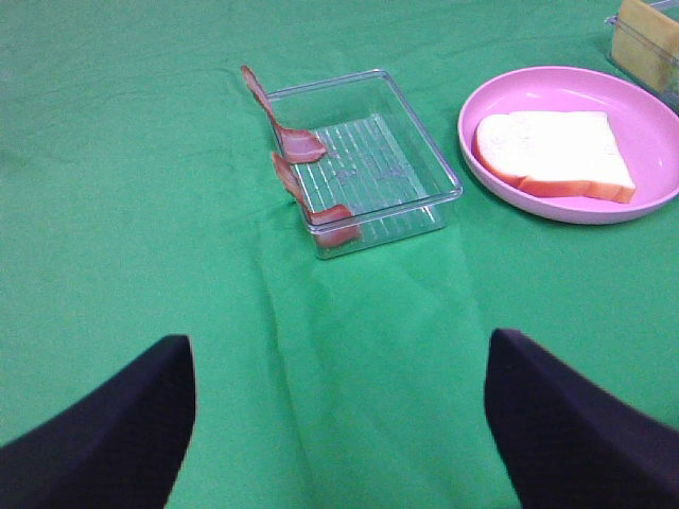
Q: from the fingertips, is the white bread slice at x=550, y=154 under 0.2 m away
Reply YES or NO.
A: NO.
